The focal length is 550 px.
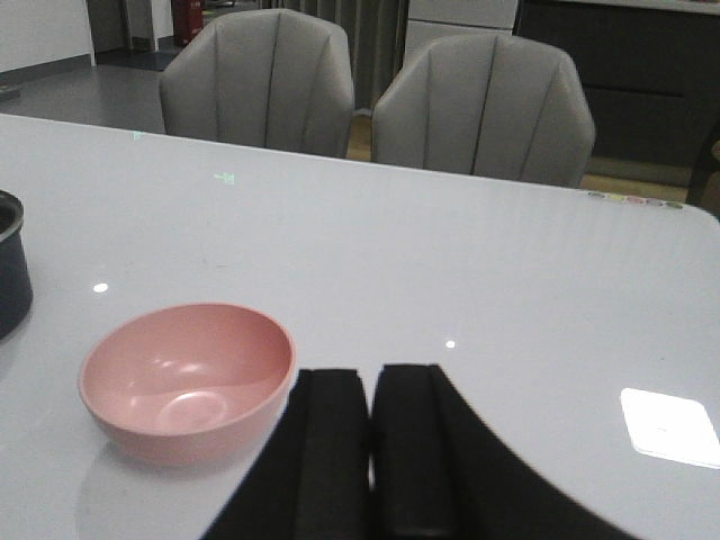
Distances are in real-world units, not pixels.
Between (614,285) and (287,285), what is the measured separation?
359 millimetres

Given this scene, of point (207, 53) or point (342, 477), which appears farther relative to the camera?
point (207, 53)

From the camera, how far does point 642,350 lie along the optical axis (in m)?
0.510

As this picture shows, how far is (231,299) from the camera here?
1.749 ft

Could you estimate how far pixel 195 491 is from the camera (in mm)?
343

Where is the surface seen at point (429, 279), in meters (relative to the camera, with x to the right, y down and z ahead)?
(0.078, 0.024, 0.596)

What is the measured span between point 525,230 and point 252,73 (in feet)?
3.049

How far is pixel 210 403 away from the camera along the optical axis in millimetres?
400

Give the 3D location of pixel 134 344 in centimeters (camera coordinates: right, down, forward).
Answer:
(-15.5, 6.1, 39.0)

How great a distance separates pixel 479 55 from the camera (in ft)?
4.184

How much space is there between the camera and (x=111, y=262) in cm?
57.7

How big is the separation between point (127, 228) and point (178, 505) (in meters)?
0.396

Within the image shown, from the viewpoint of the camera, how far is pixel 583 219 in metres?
0.768

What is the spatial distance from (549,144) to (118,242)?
928 mm

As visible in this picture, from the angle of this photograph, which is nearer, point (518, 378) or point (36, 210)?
point (518, 378)

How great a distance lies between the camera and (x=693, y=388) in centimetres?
46.8

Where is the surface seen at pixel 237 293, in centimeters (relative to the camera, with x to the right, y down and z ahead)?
(-11.7, 3.5, 54.4)

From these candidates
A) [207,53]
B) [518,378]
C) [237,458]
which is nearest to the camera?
[237,458]

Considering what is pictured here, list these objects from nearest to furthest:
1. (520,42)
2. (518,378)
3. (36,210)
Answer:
(518,378)
(36,210)
(520,42)

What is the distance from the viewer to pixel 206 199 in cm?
74.0

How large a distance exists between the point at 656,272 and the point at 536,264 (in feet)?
0.459

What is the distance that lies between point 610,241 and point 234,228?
0.475 m

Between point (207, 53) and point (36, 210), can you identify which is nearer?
point (36, 210)
